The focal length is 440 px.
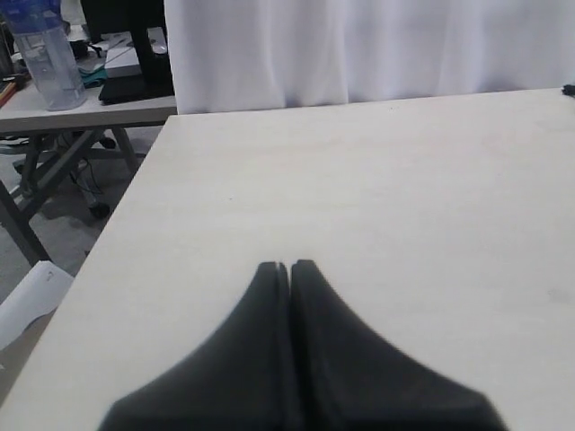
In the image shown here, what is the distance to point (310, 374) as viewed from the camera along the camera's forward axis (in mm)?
67

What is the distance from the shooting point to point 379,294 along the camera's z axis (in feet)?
1.147

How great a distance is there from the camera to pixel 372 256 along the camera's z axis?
38.5cm

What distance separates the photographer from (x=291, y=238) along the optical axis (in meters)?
0.415

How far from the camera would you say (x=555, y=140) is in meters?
0.513

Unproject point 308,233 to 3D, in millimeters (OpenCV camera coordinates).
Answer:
(21, 37, 418)

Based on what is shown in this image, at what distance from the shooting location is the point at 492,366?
29.0 centimetres

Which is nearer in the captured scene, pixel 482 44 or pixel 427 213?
pixel 427 213

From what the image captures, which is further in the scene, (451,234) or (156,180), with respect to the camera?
(156,180)

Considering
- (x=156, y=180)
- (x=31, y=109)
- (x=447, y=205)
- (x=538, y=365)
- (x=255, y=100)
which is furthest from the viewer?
(x=31, y=109)

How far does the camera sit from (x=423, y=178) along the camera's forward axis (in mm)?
475

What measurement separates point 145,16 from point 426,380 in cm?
74.4

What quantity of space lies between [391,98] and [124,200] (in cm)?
39.6

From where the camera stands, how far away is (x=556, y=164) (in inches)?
18.59

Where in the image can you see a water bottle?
[40,54]

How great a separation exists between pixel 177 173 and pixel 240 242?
6.35 inches

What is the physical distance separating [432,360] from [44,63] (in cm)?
69.6

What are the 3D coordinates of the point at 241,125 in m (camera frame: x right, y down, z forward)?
(-0.063, -0.099, 0.623)
